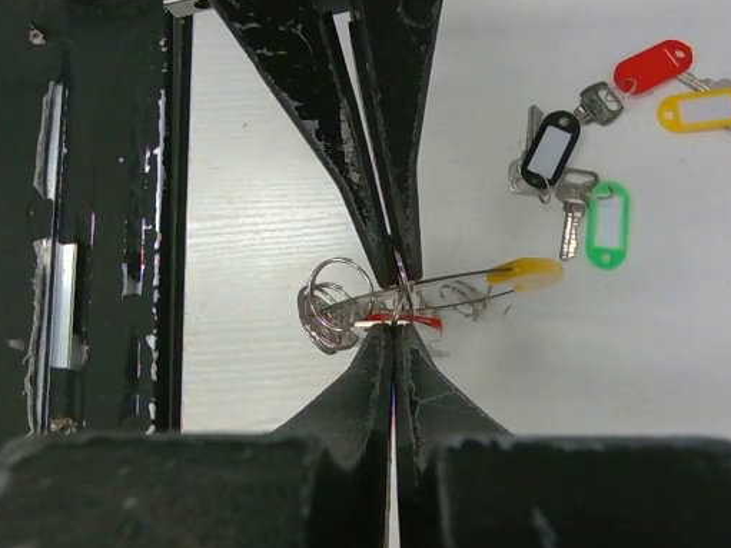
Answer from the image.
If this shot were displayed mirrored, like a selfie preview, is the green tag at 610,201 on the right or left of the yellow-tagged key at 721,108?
right
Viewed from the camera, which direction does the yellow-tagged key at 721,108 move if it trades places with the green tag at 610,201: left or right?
left
